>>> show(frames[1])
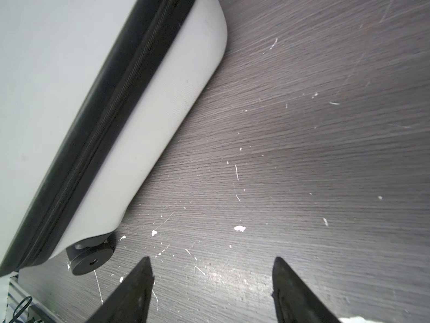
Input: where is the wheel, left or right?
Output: left
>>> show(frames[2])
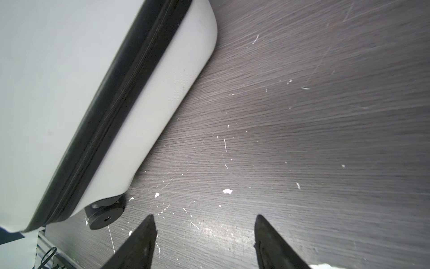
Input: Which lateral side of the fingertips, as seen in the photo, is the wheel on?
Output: left
